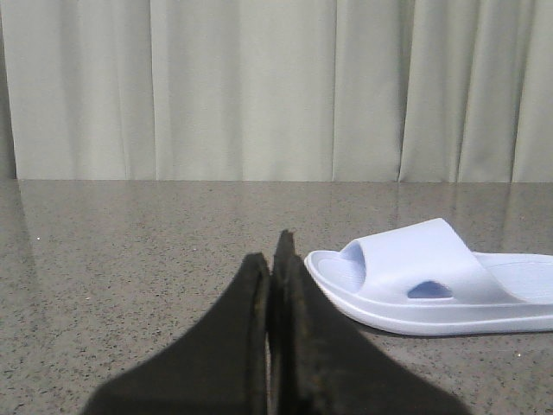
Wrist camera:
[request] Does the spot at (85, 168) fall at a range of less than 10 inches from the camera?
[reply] No
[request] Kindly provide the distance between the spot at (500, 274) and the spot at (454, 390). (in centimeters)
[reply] 13.0 centimeters
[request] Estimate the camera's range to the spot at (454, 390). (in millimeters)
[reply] 252 millimeters
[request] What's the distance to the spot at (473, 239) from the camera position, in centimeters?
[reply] 48.6 centimeters
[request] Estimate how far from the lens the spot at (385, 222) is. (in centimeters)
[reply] 54.4 centimeters
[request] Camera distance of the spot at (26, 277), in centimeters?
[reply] 39.7 centimeters
